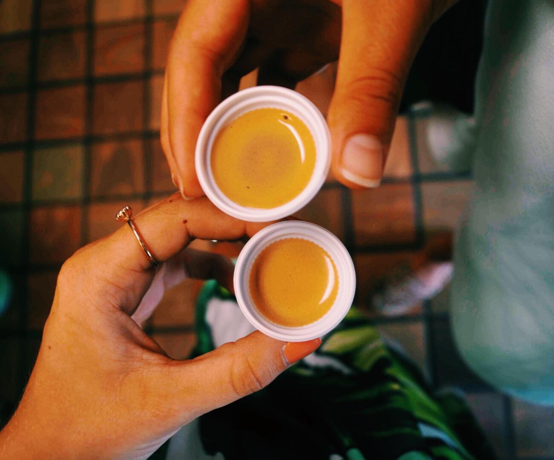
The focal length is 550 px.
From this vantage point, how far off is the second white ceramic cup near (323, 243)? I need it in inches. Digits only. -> 7.6
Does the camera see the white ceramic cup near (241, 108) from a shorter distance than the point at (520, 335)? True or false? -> true
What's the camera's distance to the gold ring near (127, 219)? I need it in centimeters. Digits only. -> 19.0
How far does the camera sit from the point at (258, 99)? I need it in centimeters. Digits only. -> 17.6
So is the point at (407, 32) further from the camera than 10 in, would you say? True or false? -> false
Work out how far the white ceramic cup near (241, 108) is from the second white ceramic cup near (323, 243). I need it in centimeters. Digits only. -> 5.4
